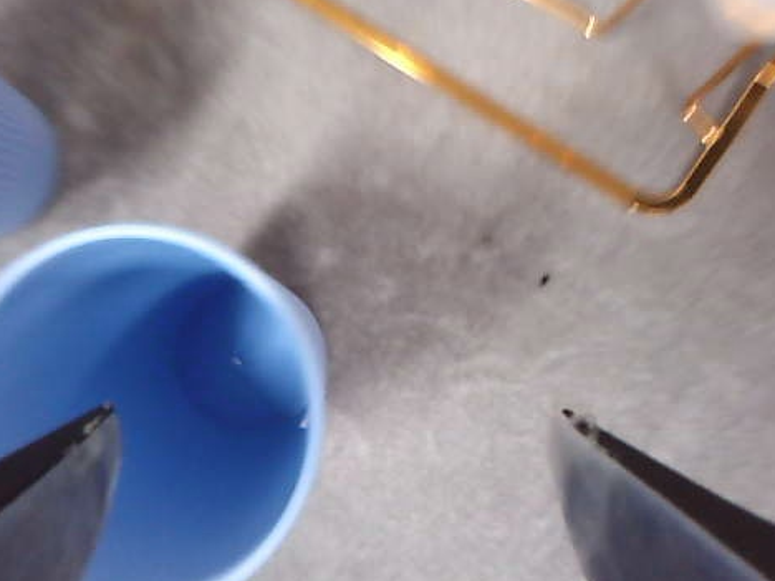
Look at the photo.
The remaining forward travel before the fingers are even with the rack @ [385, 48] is 6 in.
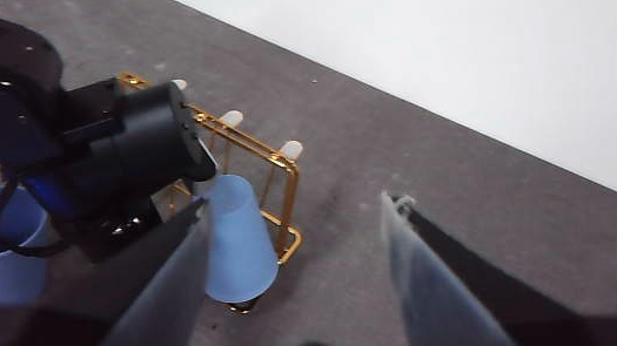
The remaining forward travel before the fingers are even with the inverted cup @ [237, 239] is 12 in.
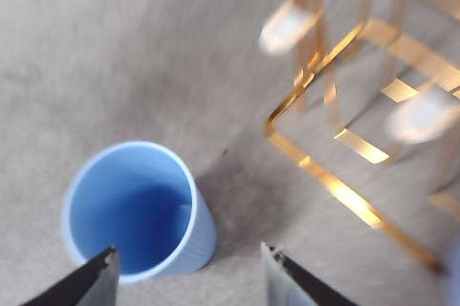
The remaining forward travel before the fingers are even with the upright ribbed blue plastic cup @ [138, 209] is 7 in.
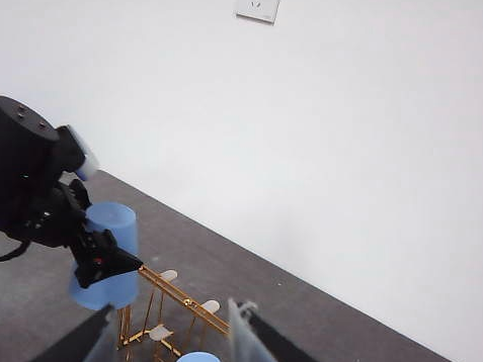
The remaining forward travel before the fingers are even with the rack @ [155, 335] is 14 in.
